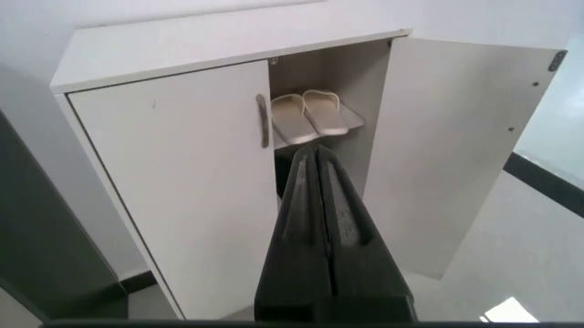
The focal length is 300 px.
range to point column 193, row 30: 19.7in
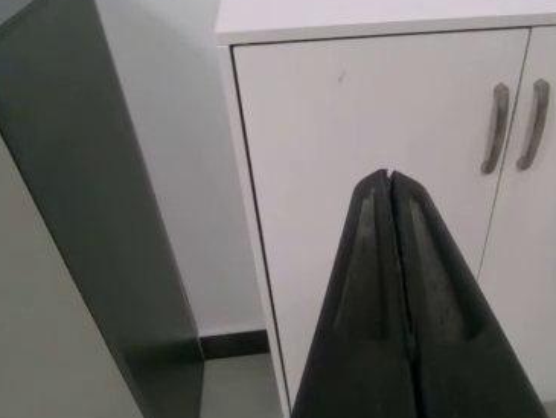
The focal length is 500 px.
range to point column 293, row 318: 23.9in
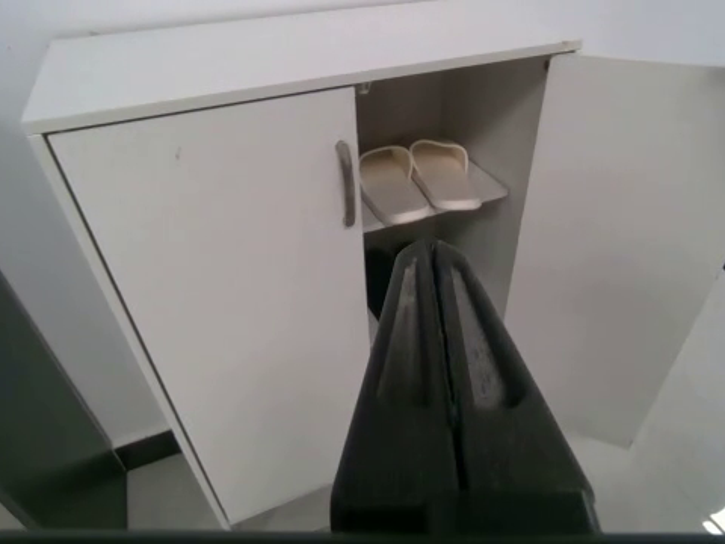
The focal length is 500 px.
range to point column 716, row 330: 45.4in
